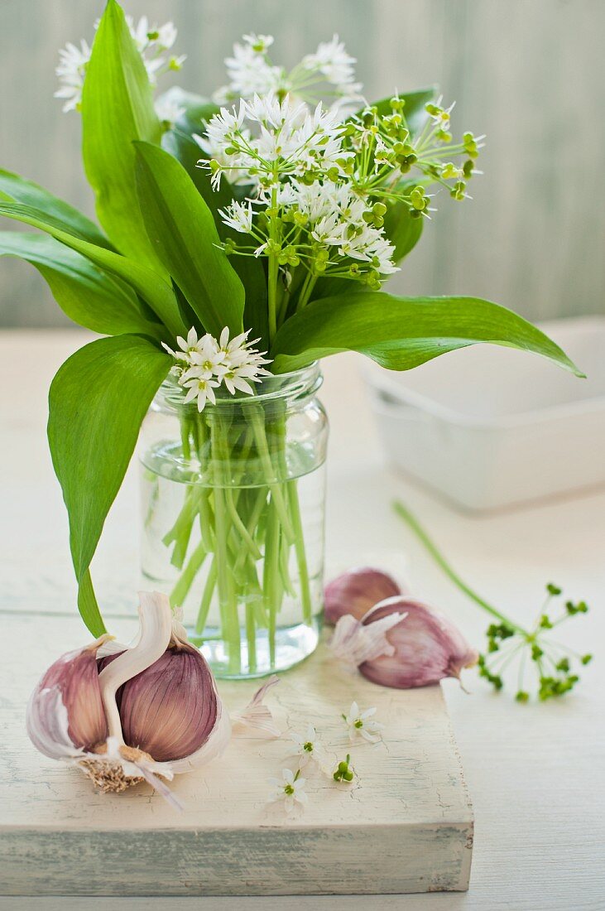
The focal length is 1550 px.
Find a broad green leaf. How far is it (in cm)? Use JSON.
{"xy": [405, 330], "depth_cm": 54.3}
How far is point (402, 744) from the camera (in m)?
0.592
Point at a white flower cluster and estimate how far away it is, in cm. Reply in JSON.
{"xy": [324, 221], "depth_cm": 52.5}
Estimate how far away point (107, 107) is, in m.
0.573
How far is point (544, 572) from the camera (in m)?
0.786
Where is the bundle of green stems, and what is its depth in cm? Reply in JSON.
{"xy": [239, 526], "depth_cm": 58.8}
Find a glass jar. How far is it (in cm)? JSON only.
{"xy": [238, 519], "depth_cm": 58.8}
